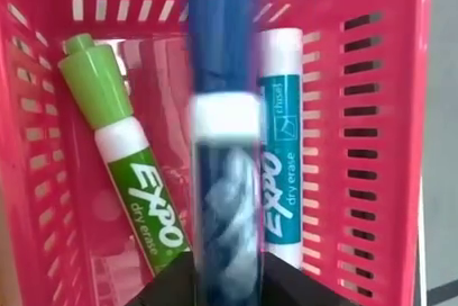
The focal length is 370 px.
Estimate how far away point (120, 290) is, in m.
0.143
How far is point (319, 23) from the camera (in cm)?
12.7
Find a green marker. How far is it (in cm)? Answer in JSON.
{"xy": [124, 154], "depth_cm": 12.1}
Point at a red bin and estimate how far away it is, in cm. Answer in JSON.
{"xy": [381, 165], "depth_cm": 11.8}
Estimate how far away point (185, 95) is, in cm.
13.8
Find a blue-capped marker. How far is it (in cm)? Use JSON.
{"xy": [225, 154], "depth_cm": 7.3}
